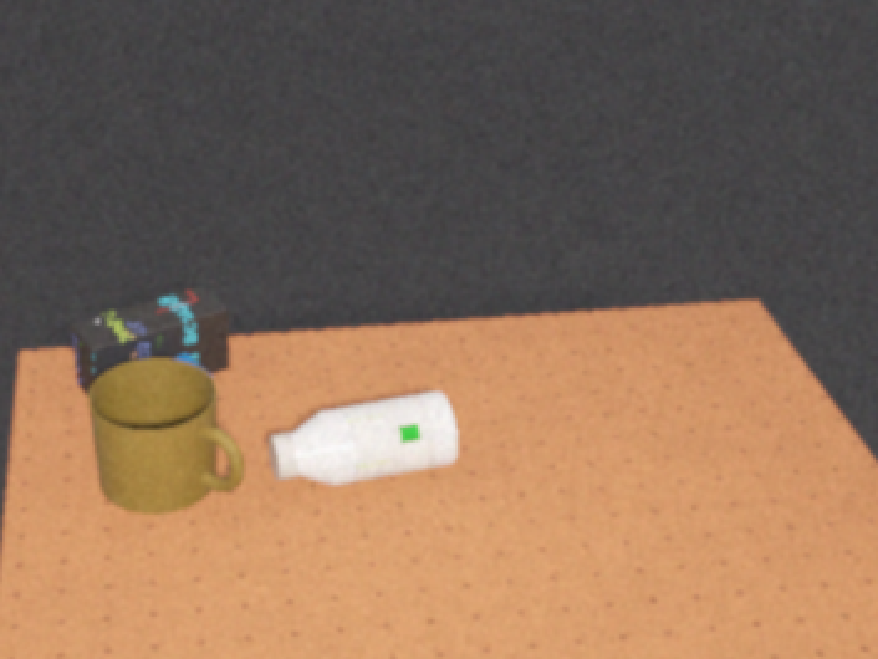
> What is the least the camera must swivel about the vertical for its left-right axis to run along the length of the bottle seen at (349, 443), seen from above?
20°
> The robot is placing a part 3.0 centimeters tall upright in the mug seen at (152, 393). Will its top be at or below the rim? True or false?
true
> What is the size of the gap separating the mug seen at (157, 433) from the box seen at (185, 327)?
4.9 centimeters
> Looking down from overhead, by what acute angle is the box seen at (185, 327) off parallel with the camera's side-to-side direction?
34°
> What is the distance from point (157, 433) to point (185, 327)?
15.5 centimeters
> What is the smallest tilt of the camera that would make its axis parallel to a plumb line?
58°
